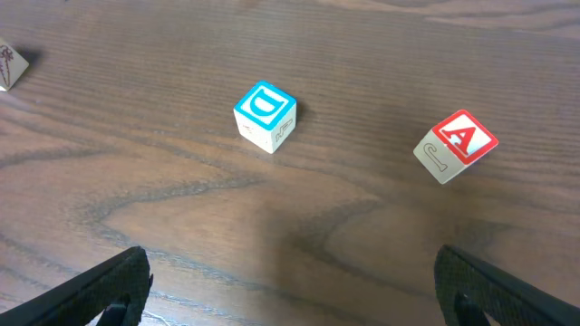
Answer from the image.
<question>Which of the block near (x=458, y=141) or the cube near (x=16, y=69) sits with a smaller gap to the image's upper border?</question>
<answer>The cube.</answer>
<question>If something struck the cube near (x=16, y=69) on its left as seen in the photo, would the cube near (x=16, y=69) move toward the edge or the middle of the frame?</question>
<answer>The middle.</answer>
<question>Turning the photo 90 degrees so its right edge becomes the bottom, would the block near (x=458, y=141) be above or below the gripper?</question>
<answer>Below.</answer>
<question>If the two objects switched spots, which would shift right in the camera's view, the block near (x=458, y=141) or the cube near (x=16, y=69)?</question>
<answer>The cube.</answer>
